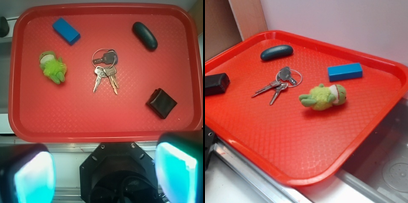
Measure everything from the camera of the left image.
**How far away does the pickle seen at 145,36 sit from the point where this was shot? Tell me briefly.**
Relative to the camera, the pickle seen at 145,36 sits at a depth of 29.8 centimetres.

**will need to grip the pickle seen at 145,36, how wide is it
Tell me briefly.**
The breadth of the pickle seen at 145,36 is about 2.7 centimetres.

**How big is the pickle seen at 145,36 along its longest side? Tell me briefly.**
The span of the pickle seen at 145,36 along its longest direction is 7.2 centimetres.

